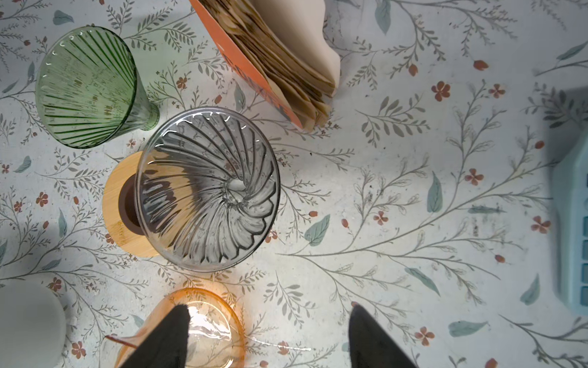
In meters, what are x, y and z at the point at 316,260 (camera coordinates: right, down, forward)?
(0.020, 0.069, 0.241)

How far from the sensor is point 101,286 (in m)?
0.253

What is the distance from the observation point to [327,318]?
0.238 m

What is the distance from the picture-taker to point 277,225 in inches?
9.66

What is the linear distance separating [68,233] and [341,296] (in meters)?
0.313

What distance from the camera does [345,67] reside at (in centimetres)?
24.9

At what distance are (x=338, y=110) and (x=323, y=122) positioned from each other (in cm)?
1.9

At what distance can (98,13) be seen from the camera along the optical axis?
0.269 metres

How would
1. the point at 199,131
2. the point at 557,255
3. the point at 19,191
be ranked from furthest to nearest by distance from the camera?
1. the point at 19,191
2. the point at 557,255
3. the point at 199,131

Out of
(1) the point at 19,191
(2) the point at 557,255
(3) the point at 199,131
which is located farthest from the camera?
(1) the point at 19,191

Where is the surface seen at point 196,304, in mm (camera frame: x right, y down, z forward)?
(-101, 115, 241)

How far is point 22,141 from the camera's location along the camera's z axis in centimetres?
26.8

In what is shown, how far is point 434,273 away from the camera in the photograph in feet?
0.770

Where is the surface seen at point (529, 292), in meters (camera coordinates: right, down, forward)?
(0.197, 0.086, 0.229)

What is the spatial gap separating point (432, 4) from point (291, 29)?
149mm

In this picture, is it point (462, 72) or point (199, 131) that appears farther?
point (462, 72)

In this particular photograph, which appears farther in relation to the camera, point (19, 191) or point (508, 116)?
point (19, 191)

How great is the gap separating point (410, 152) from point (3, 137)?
1.576ft

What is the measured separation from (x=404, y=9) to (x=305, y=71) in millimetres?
135

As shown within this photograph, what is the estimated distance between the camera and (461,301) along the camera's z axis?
232 millimetres

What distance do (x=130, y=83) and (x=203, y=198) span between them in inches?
5.21

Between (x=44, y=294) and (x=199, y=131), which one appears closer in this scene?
(x=199, y=131)

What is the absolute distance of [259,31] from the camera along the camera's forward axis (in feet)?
0.531
